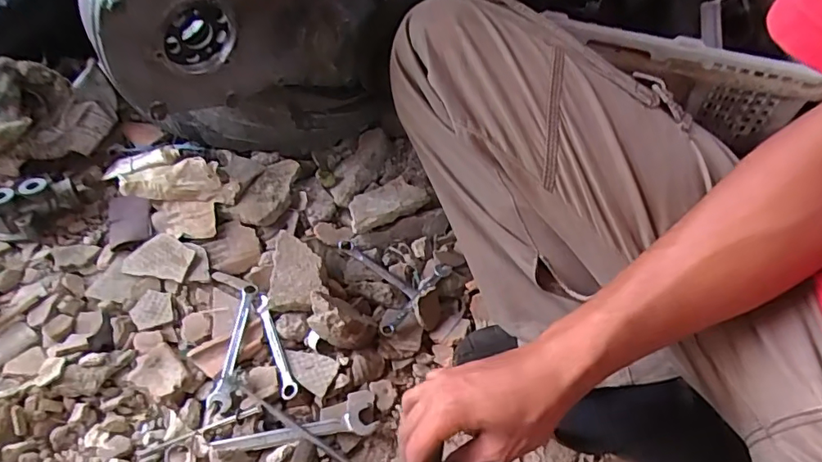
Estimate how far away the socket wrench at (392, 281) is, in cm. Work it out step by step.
Edge pixels: (338, 244), (424, 325)
Real size across the line of sight ≈ 15.2 cm
Apparent size = sqrt((424 - 338)^2 + (325 - 244)^2) = 118 px
Focal length ≈ 520 px
Distance = focal length * real size / apparent size = 520 * 15.2 / 118 = 67.0 cm
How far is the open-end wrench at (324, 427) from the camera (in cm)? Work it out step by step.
Edge pixels: (214, 449), (374, 396)
Real size across the line of sight ≈ 17.5 cm
Apparent size = sqrt((374 - 214)^2 + (449 - 396)^2) = 169 px
Distance = focal length * real size / apparent size = 520 * 17.5 / 169 = 53.8 cm
